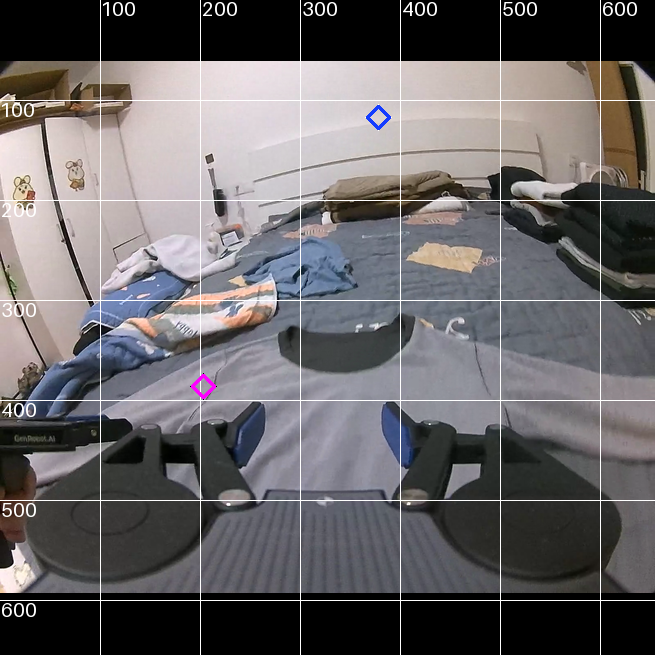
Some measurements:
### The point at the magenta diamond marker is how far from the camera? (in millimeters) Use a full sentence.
In this image, the depth of the point at the magenta diamond marker is roughly 440 mm.

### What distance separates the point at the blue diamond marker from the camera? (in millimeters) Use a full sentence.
The distance between the lens and the point at the blue diamond marker is 1368 mm.

